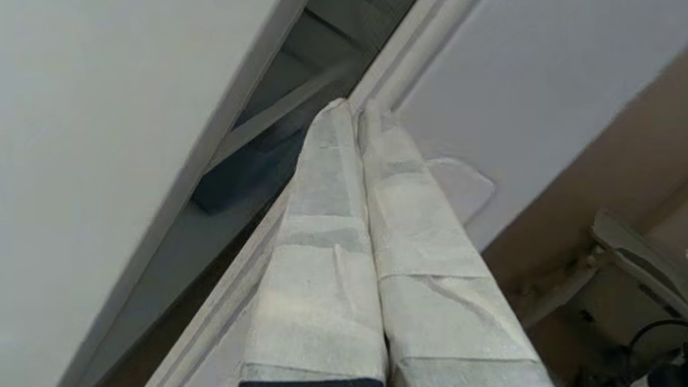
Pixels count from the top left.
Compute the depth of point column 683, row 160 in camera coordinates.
Around 204.4 cm.
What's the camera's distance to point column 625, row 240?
Around 192.4 cm.
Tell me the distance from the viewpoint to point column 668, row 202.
Around 212.1 cm.
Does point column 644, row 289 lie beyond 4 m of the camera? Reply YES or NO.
NO.
